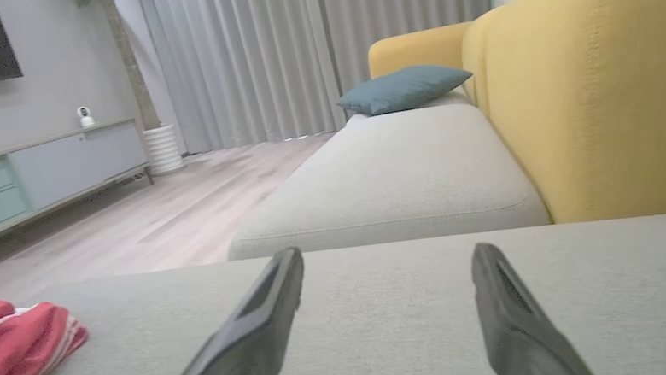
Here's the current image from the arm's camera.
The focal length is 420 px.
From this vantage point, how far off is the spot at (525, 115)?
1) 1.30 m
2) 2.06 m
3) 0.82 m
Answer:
3
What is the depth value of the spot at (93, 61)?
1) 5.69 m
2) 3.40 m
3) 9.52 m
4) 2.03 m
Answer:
2
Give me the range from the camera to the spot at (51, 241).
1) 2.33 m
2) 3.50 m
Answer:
1
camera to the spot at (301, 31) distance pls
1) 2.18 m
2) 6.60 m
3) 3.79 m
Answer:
3
